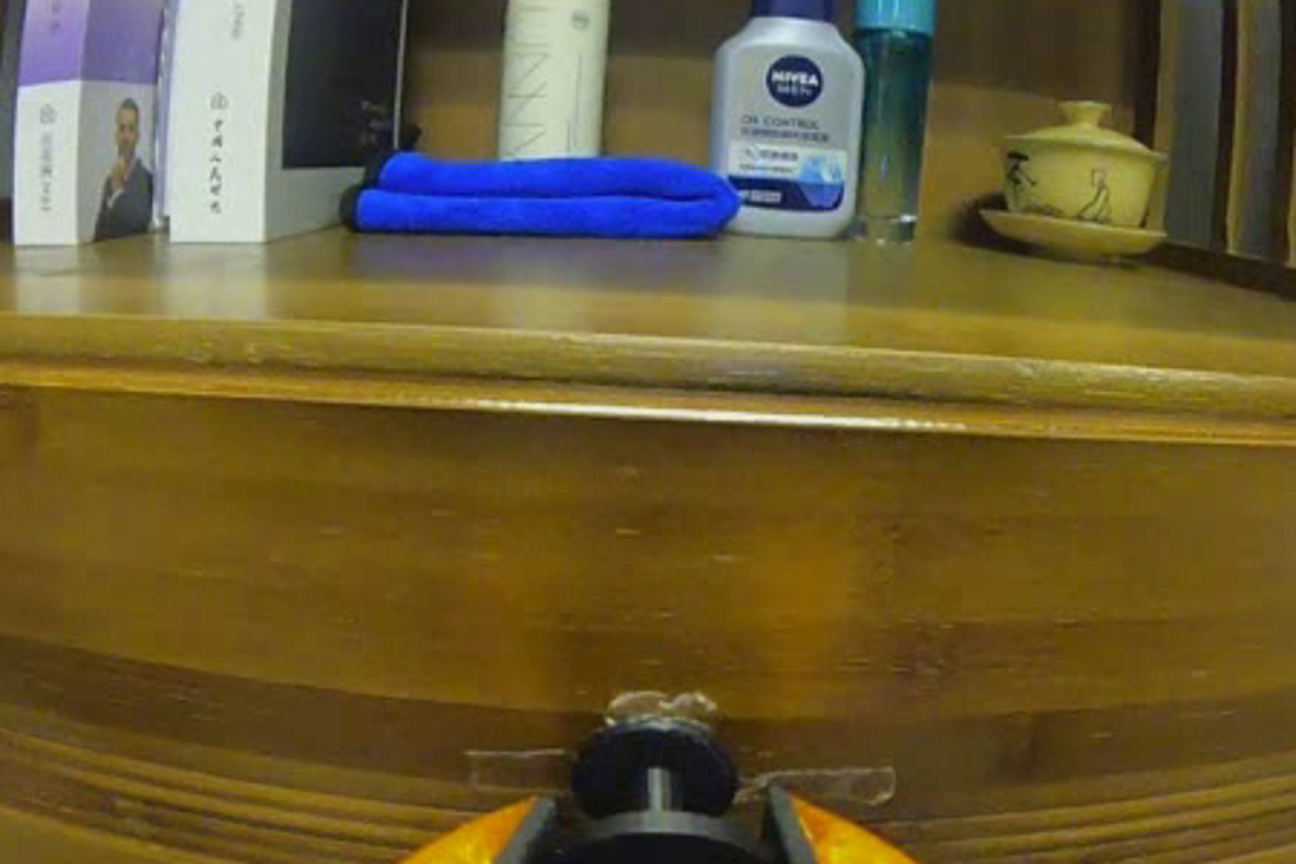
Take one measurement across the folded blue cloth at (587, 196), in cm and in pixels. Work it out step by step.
Physical size ≈ 13.1 cm
Endpoints: (358, 193), (735, 199)
Size in pixels = √((735 - 358)² + (199 - 193)²) = 377 px
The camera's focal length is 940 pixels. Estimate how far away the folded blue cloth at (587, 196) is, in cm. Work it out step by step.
Depth = focal length · physical size / size in pixels = 940 · 13.1 / 377 = 32.7 cm
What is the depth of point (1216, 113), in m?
0.416
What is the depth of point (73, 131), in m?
0.246
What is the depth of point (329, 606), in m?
0.146
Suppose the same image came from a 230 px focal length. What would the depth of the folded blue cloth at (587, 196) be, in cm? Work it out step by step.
Depth = focal length · physical size / size in pixels = 230 · 13.1 / 377 = 8.0 cm
